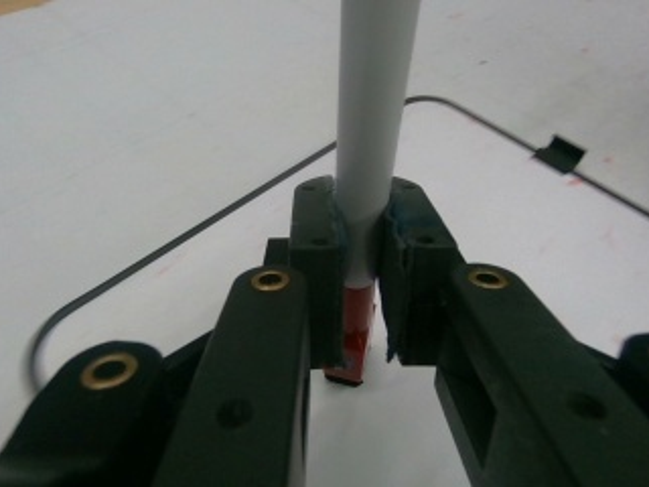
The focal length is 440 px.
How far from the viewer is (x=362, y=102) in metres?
0.075

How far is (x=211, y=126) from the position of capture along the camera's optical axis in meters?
0.204

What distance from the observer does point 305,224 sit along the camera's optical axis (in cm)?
8.7

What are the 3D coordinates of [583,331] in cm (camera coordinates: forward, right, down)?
(14.2, 8.5, 2.9)

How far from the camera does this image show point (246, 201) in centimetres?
17.4

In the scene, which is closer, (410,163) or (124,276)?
(124,276)

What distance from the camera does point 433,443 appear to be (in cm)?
12.0

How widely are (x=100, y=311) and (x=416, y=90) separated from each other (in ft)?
0.595

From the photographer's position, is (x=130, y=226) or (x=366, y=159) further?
(x=130, y=226)

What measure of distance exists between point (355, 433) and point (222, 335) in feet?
0.243

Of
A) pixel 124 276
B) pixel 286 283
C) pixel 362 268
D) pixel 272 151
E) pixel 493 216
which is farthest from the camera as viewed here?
pixel 272 151

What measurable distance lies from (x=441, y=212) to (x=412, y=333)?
9.9 centimetres

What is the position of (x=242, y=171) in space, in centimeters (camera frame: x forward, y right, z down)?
(18.7, -3.5, -3.1)

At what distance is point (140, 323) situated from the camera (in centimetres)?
13.9

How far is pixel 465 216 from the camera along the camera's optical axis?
17.2 centimetres

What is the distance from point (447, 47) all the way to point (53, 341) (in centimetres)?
24.6

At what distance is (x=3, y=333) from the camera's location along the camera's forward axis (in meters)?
0.138

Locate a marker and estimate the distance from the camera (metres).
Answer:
(378, 122), 0.078 metres
